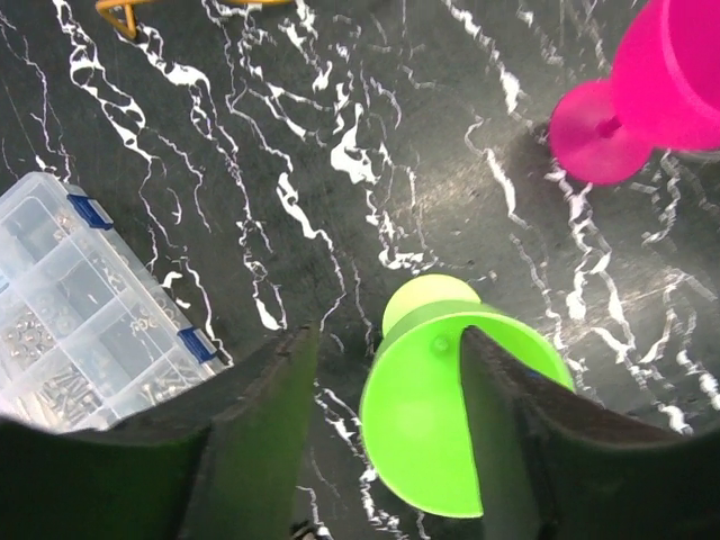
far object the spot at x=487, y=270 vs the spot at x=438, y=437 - the spot at x=487, y=270
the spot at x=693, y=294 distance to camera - 33 cm
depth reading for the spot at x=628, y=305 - 34 cm
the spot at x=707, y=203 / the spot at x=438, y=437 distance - 28 cm
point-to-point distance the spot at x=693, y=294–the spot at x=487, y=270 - 15 cm
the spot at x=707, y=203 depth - 33 cm
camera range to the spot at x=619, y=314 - 34 cm
